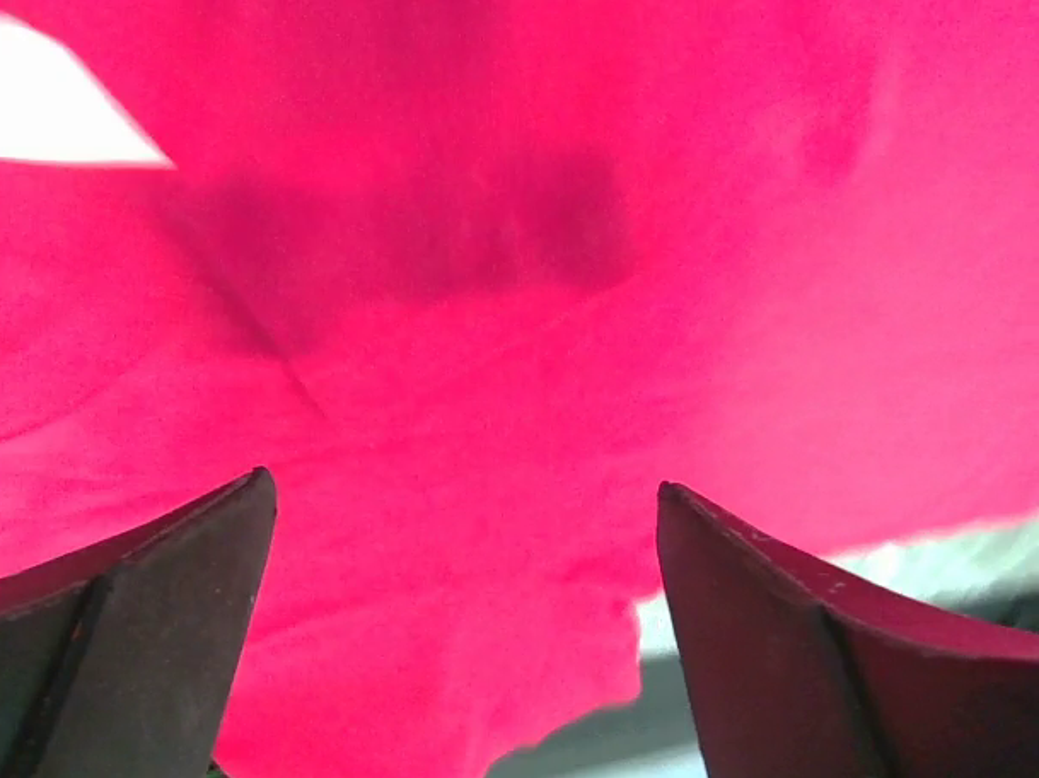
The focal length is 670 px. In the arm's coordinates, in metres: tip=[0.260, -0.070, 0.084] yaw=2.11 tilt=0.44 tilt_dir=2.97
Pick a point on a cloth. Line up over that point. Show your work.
Cloth: at (487, 268)
Where the gripper would land: (408, 361)
Gap right in the picture ≈ 0.025 m
Gap up in the picture ≈ 0.028 m
Picture right, in the arm's axes = (cos(yaw), sin(yaw)) = (cos(2.11), sin(2.11)) = (-0.513, 0.858)
Picture up, in the arm's axes = (-sin(yaw), cos(yaw)) = (-0.858, -0.513)
Move = gap right × picture right + gap up × picture up = 0.025 × (-0.513, 0.858) + 0.028 × (-0.858, -0.513) = (-0.037, 0.007) m
New position = tip + move = (0.260, -0.070) + (-0.037, 0.007) = (0.223, -0.063) m
Length of the move = √((-0.037)² + 0.007²) = 0.038 m
Already lined up (within 0.02 m)? 0.038 ≥ 0.02, so no
